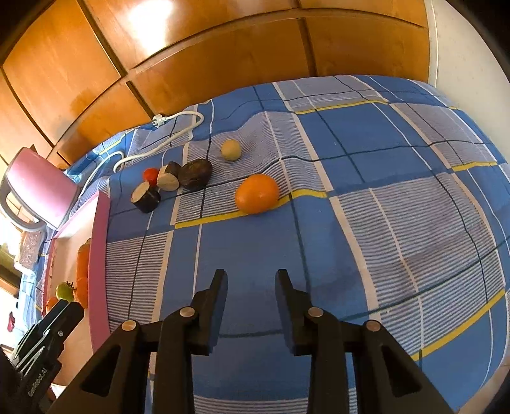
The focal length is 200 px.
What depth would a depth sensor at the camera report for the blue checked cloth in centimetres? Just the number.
15.1
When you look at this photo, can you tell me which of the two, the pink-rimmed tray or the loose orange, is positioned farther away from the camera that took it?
pink-rimmed tray
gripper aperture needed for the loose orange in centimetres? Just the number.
4.0
